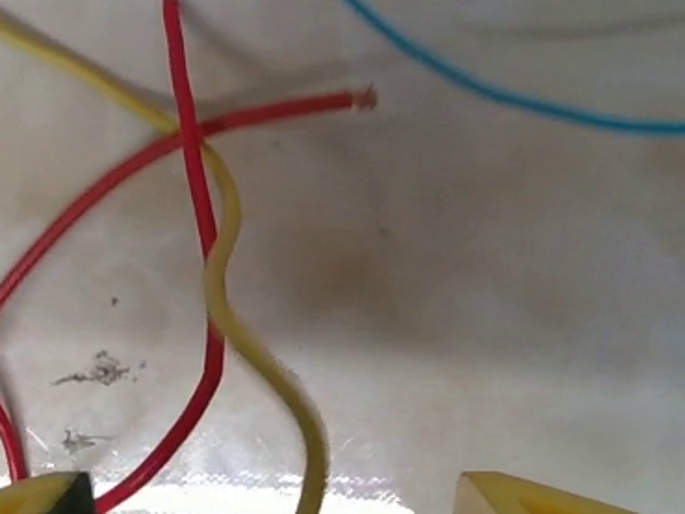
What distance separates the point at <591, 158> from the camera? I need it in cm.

14.3

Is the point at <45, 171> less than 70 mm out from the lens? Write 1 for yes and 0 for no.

0

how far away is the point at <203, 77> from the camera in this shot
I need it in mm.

140

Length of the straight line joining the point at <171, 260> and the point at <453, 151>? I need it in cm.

6.0

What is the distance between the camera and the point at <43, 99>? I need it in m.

0.140

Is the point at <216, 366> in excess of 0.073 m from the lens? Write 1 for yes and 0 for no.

1

